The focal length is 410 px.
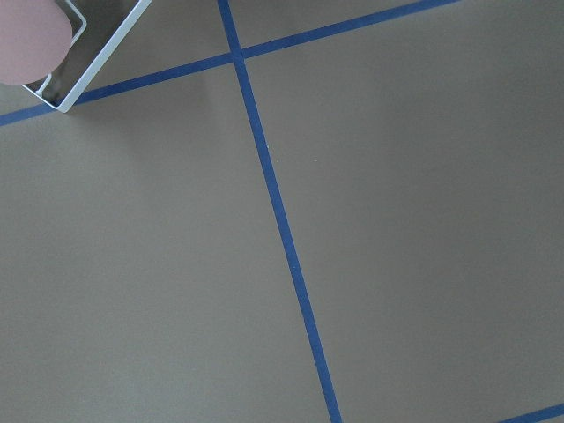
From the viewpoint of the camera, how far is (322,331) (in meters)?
0.384

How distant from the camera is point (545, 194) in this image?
0.386 m

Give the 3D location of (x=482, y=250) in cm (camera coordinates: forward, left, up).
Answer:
(38.5, -18.8, -3.5)

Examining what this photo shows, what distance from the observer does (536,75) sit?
388 mm

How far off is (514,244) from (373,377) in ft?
0.598

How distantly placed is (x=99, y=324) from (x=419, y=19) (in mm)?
417

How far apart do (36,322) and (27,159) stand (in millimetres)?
154

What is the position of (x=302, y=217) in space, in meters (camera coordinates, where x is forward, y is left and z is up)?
(0.386, -0.019, -0.003)

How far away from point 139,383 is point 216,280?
11.9 centimetres

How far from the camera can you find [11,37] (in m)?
0.290

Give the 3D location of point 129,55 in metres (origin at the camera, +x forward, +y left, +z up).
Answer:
(0.387, 0.144, 0.149)

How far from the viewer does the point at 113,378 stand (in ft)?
1.251

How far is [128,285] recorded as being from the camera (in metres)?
0.383

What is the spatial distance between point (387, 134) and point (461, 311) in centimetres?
18.0

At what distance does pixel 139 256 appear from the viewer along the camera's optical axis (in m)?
0.384

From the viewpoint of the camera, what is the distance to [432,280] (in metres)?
0.385

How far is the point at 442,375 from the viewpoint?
383 mm

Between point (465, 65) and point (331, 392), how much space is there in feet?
1.092
